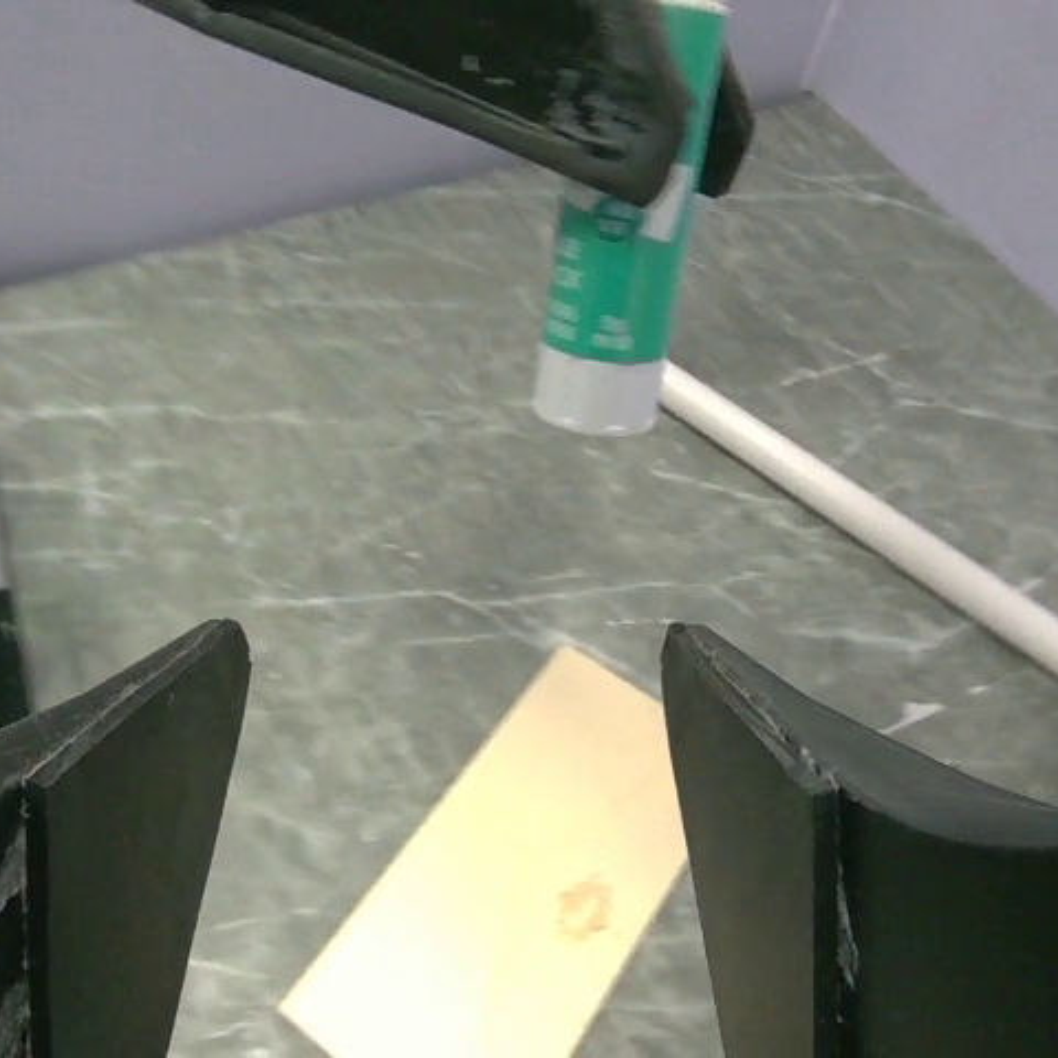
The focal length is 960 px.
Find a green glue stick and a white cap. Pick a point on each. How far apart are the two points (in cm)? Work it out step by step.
Green glue stick: pixel (622, 243), depth ≈ 13.1 cm
White cap: pixel (596, 397), depth ≈ 14.1 cm
Difference in the image plane ≈ 2.0 cm
Depth difference = 14.1 − 13.1 = 1.0 cm
Total distance = √(difference in the image plane² + depth difference²) = √(2.0² + 1.0²) = 2.2 cm
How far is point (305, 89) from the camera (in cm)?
65.9
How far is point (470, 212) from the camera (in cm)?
71.8
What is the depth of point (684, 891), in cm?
43.9
